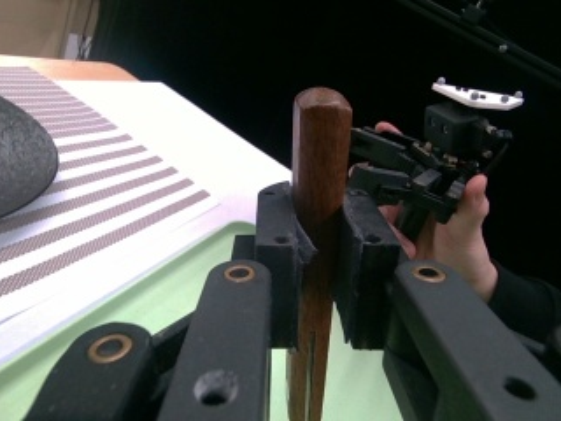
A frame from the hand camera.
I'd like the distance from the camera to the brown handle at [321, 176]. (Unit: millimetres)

91

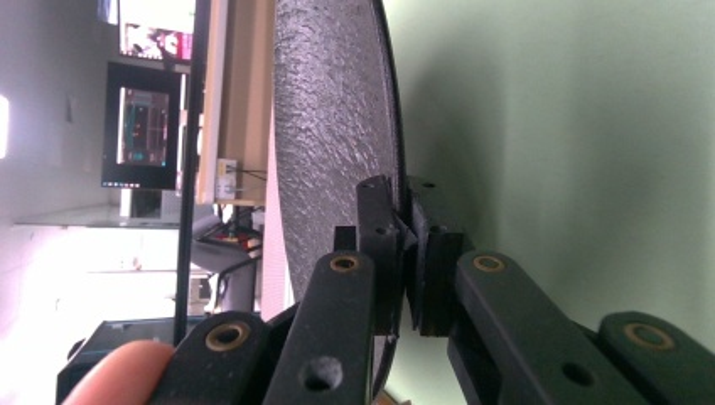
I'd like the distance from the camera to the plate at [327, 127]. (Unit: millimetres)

183

